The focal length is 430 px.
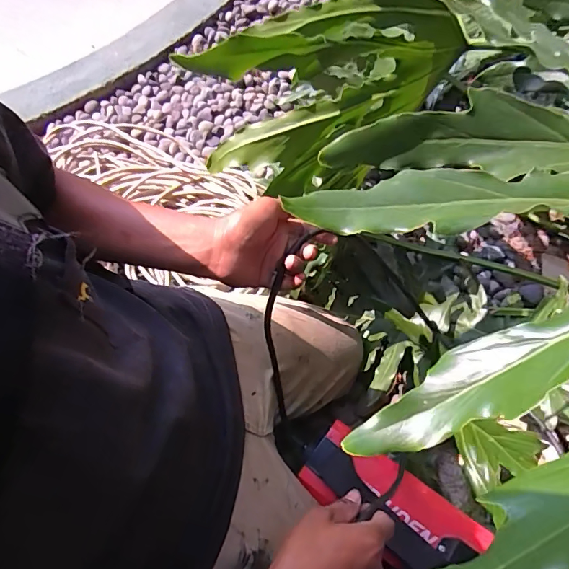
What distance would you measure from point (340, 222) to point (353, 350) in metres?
0.512

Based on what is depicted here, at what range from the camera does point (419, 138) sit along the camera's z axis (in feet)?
0.950

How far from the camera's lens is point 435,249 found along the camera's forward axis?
0.818 m

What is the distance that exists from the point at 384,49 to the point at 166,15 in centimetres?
112.7

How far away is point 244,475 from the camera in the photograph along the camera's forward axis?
510 mm

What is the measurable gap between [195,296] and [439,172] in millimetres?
395

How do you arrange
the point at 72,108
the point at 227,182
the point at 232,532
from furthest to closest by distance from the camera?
1. the point at 72,108
2. the point at 227,182
3. the point at 232,532

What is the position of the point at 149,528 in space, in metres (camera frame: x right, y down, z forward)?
(-0.106, 0.192, 0.338)

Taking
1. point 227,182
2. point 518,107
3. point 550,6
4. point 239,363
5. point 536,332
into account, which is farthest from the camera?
point 227,182

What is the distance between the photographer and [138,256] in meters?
0.435

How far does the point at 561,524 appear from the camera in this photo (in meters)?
0.178

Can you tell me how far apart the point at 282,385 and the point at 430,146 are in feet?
1.349

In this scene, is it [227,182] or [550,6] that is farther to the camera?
[227,182]

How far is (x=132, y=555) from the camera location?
0.321m

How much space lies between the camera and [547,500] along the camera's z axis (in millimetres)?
189

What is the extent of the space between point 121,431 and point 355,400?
57.3cm

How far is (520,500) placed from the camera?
0.197 metres

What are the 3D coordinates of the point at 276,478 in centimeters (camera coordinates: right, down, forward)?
(-1.0, 24.1, 53.6)

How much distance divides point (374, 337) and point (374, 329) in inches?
0.76

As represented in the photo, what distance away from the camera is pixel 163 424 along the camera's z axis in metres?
0.344

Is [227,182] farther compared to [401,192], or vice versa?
[227,182]

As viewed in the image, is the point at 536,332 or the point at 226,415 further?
the point at 226,415

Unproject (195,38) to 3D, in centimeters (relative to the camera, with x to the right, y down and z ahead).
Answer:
(-25.5, -70.0, 123.2)
